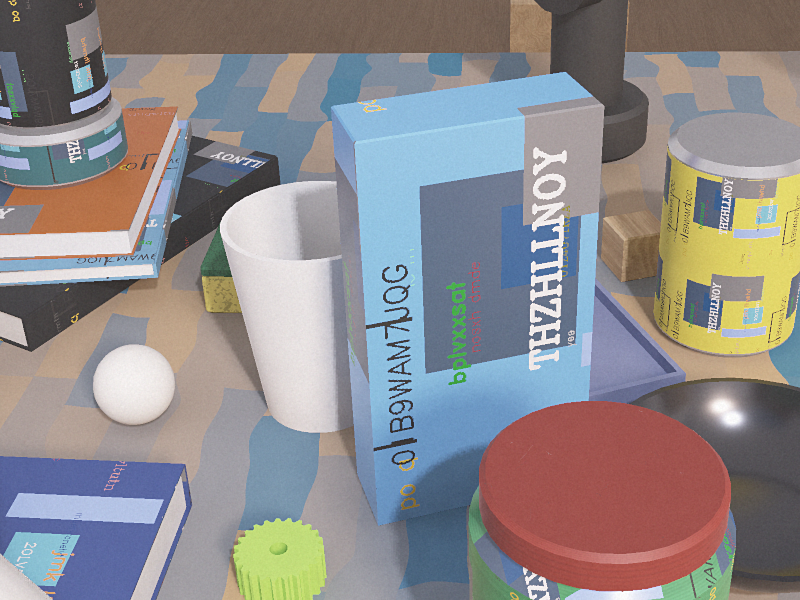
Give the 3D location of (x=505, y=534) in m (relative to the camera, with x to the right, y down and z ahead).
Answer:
(0.032, 0.071, 0.368)

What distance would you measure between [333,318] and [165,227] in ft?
0.68

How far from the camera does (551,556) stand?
357 millimetres

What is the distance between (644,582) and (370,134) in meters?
0.19

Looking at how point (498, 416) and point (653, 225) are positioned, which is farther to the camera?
point (653, 225)

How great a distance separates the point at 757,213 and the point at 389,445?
218 mm

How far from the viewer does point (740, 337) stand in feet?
2.06

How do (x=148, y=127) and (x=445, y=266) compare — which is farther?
(x=148, y=127)

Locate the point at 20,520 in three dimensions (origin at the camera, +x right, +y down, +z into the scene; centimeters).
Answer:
(-16.0, 9.3, 51.5)

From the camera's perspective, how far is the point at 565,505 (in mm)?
370

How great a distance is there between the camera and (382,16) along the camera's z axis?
12.641 ft

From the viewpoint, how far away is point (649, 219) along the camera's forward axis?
712mm

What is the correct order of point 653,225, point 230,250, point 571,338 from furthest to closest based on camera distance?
point 653,225
point 230,250
point 571,338

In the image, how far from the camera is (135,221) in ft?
2.31

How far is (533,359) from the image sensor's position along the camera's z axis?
1.695ft

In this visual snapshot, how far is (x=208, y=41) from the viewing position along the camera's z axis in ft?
12.19

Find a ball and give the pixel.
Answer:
(134,384)

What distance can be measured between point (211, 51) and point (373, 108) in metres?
3.29
